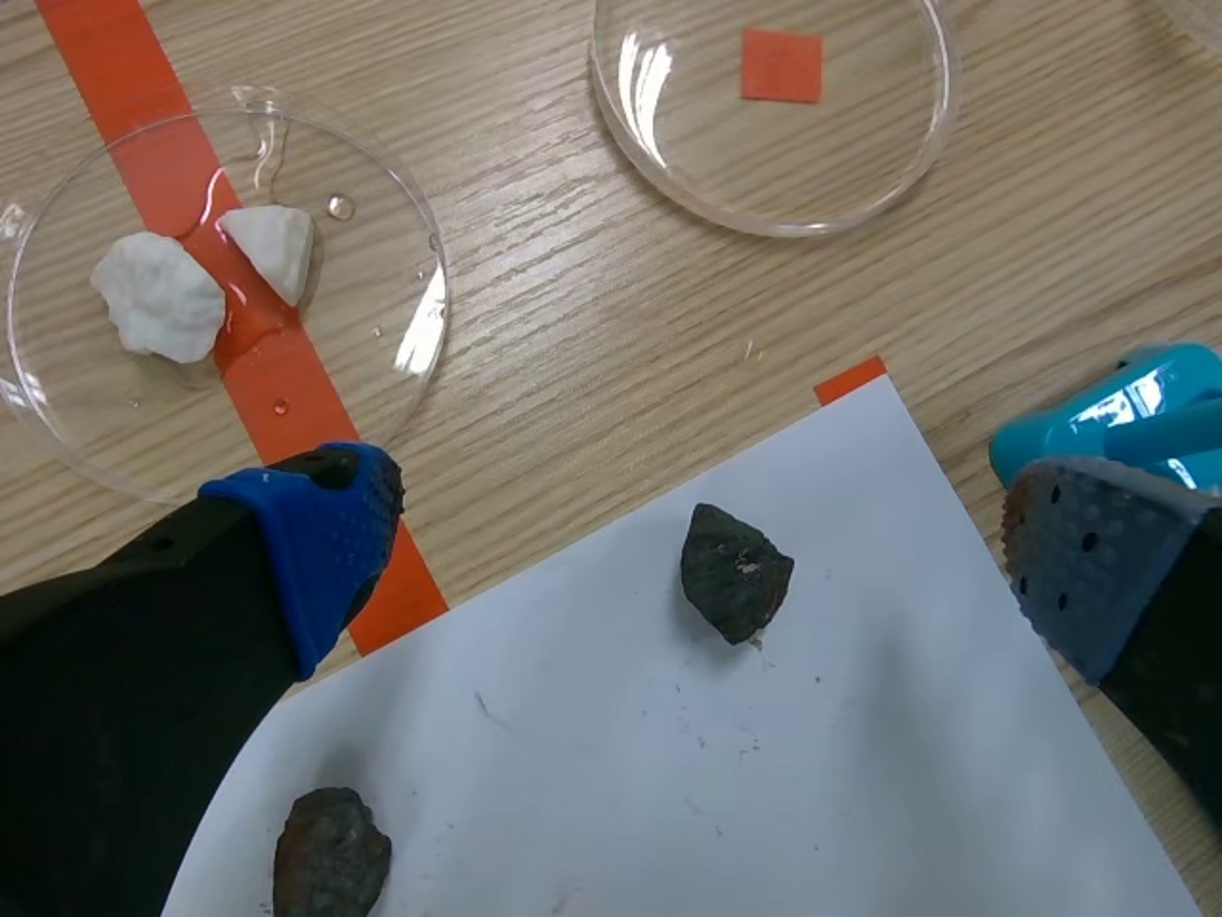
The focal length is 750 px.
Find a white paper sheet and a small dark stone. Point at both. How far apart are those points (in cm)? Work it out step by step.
White paper sheet: pixel (562, 753), depth ~ 15.5 cm
Small dark stone: pixel (732, 572), depth ~ 14.8 cm
Difference in the image plane ~ 5.1 cm
Depth difference = 15.5 - 14.8 = 0.7 cm
Straight-line distance = sqrt(difference in the image plane**2 + depth difference**2) = sqrt(5.1**2 + 0.7**2) = 5.1 cm
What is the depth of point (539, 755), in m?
0.154
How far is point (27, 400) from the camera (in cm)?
15.3
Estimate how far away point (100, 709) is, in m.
0.064
